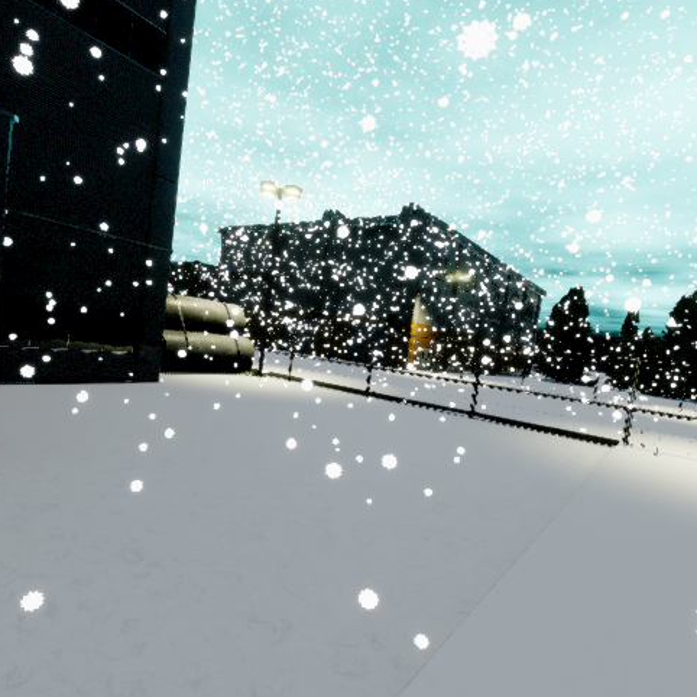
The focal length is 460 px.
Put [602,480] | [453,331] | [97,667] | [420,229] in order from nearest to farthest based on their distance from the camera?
[97,667] → [602,480] → [420,229] → [453,331]

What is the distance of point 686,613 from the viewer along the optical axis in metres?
4.85

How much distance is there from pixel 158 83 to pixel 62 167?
4935 mm

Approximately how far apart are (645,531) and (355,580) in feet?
17.0

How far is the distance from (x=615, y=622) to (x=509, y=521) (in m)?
2.88

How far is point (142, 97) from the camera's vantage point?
53.0ft

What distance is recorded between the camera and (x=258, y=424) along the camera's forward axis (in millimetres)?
12270

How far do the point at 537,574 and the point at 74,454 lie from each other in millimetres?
7365

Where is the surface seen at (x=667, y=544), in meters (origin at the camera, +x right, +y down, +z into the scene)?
(4.63, 2.87, 6.86)

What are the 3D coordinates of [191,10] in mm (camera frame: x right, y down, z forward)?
(-5797, -12336, 17161)

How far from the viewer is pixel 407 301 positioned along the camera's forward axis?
156 feet

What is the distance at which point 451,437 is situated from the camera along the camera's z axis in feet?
46.1

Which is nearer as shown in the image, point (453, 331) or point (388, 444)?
point (388, 444)

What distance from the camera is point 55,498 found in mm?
5883

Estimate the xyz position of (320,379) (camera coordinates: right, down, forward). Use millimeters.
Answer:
(-1634, 1775, 25654)

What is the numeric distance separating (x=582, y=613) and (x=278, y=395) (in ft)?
48.2

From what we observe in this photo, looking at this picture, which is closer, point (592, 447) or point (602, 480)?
point (602, 480)

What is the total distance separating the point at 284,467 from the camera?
28.3 feet

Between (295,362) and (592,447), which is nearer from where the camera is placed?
(592,447)

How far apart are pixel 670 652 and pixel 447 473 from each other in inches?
225

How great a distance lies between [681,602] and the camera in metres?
5.11

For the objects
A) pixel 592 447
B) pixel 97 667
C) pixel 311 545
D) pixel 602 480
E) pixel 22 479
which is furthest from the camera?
pixel 592 447

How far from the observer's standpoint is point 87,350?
15497mm
